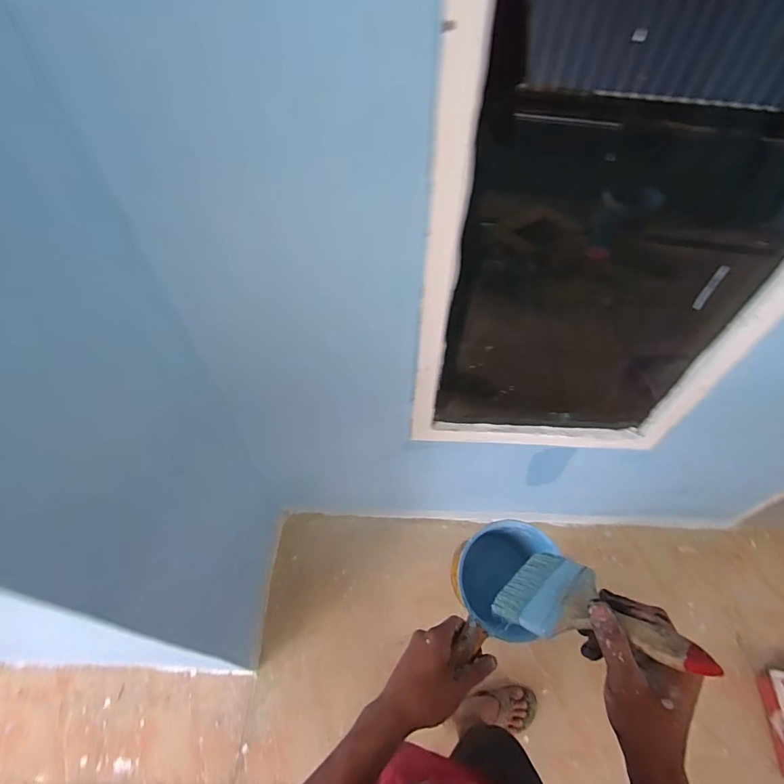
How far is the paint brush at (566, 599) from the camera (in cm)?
41.2
